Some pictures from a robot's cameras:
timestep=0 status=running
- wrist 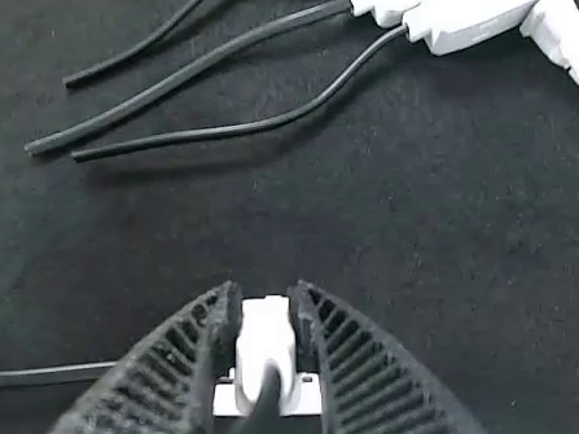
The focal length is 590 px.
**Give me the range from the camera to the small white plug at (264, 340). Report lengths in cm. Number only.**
11.9

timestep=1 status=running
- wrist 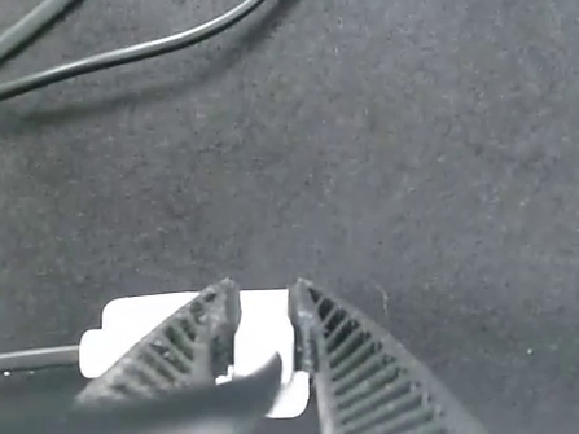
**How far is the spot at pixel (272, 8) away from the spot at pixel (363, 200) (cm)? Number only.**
6.0

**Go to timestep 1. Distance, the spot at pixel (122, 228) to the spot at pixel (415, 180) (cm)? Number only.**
8.0

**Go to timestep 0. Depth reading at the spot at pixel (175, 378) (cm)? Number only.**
9.9

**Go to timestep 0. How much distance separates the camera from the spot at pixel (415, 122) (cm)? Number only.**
21.1

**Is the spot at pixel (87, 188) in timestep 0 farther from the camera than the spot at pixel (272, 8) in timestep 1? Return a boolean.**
True

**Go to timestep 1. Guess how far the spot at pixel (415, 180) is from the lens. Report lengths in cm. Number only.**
15.6

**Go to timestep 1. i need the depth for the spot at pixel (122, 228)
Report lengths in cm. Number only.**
16.2

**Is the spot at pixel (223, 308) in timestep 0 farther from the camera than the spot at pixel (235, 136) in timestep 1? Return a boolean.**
False

